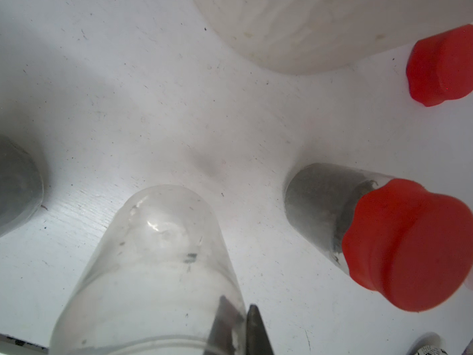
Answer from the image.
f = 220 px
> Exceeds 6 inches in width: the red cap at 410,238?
No.
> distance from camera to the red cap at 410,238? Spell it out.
Four inches.
